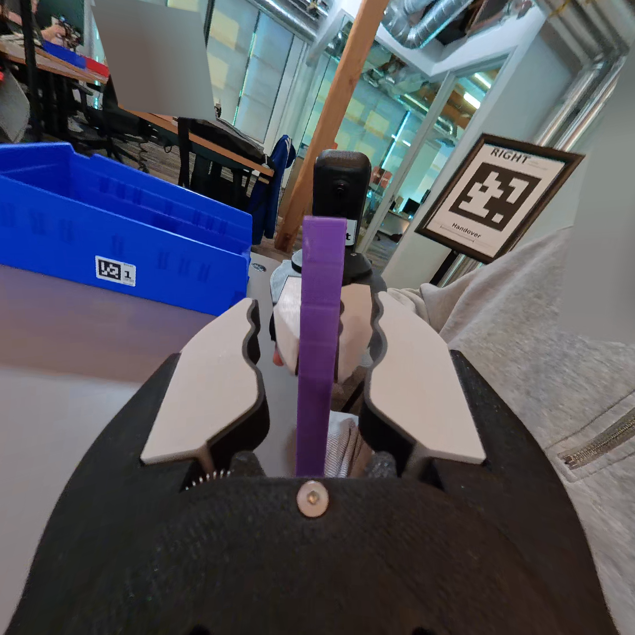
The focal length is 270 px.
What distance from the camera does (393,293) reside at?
40.2 centimetres

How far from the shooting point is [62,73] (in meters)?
2.320

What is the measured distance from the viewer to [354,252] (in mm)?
268

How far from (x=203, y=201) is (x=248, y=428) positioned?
0.492m

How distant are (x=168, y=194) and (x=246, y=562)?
0.533 metres

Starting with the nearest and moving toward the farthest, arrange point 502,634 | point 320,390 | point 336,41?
1. point 502,634
2. point 320,390
3. point 336,41

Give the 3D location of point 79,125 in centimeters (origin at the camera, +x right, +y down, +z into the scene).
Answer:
(-311.3, -250.3, 348.0)

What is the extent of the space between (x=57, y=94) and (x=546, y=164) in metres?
4.426

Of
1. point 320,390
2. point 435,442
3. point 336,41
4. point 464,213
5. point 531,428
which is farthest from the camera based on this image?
point 336,41

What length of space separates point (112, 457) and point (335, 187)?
0.213 metres

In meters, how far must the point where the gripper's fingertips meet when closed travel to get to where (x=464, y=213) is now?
0.773

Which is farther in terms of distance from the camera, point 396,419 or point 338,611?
point 396,419

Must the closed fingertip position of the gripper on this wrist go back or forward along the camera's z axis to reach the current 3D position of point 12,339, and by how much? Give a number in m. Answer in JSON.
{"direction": "forward", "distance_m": 0.089}

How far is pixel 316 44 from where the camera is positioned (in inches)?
177.70

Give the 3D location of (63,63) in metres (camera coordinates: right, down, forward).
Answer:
(-2.569, -2.566, 2.693)

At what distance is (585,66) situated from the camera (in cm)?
216.0

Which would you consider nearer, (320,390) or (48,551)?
(48,551)

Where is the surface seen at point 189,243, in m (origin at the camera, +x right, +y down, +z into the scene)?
(-0.145, -0.084, 0.302)

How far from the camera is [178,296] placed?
1.139 feet

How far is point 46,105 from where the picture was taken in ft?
9.306

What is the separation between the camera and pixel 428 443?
2.49 inches

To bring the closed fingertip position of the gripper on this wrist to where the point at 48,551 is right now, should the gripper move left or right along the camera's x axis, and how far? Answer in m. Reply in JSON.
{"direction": "left", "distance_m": 0.046}

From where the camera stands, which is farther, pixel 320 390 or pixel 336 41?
pixel 336 41

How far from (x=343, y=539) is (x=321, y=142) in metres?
2.966

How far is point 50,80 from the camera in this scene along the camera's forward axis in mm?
2685

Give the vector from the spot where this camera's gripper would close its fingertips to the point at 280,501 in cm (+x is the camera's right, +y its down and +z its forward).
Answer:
(-0.5, 4.4, -9.5)

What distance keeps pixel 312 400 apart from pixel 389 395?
80mm
